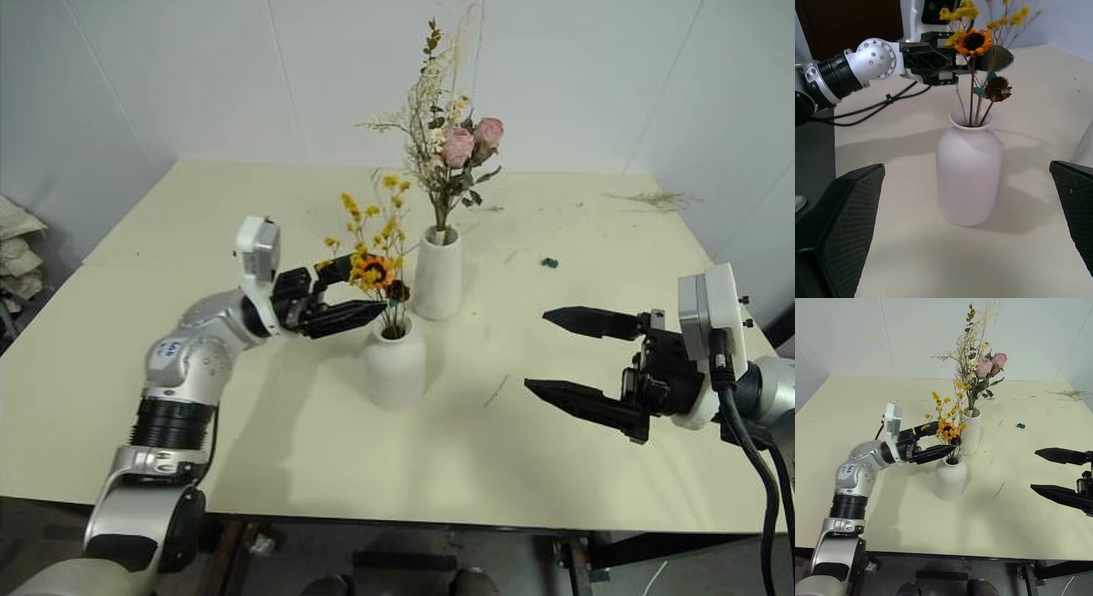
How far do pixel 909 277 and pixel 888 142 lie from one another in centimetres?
24.5

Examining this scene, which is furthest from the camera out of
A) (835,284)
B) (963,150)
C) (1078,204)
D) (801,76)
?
(801,76)

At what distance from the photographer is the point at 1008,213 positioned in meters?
0.318

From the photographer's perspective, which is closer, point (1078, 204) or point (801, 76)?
point (1078, 204)

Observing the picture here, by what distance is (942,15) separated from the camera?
227 mm

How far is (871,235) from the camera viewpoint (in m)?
0.086

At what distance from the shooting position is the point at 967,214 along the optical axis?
0.948 feet

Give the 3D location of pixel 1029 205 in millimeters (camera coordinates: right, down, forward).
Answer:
(115, 76, 327)

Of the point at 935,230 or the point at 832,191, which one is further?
the point at 935,230

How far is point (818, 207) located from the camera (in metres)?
0.065

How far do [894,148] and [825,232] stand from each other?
37.6cm

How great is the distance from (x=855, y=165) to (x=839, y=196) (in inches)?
13.60

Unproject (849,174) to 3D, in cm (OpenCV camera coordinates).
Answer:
(-3.1, 0.8, 8.1)

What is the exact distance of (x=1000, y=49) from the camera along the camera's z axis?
229 millimetres

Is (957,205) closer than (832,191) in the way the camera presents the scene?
No

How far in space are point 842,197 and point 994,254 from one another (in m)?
0.246

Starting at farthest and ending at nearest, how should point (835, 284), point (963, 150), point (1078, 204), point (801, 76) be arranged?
point (801, 76)
point (963, 150)
point (1078, 204)
point (835, 284)

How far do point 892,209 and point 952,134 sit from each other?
14.1 centimetres

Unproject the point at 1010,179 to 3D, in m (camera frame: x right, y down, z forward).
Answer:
(0.100, 0.046, 0.364)

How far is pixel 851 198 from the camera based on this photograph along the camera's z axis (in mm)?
71

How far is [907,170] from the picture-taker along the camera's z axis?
38.4 cm

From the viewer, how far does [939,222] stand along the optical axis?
30.9cm

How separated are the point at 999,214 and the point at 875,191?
0.255 m
